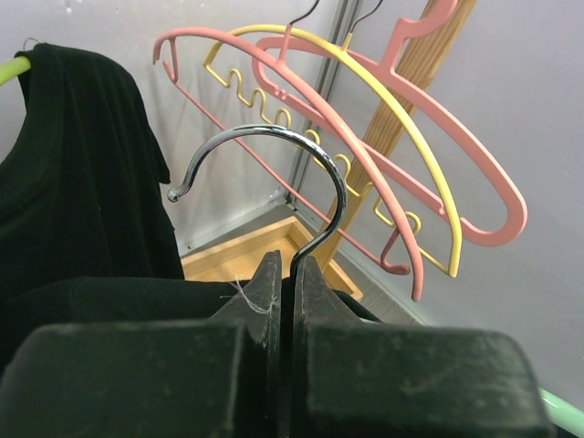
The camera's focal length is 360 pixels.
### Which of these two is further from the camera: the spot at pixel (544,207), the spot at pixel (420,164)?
The spot at pixel (420,164).

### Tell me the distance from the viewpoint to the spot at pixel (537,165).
About 54.3 cm.

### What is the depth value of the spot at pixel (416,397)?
About 3.0 cm.

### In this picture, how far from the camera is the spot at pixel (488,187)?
About 60.5 cm.

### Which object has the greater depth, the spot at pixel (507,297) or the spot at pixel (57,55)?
The spot at pixel (507,297).

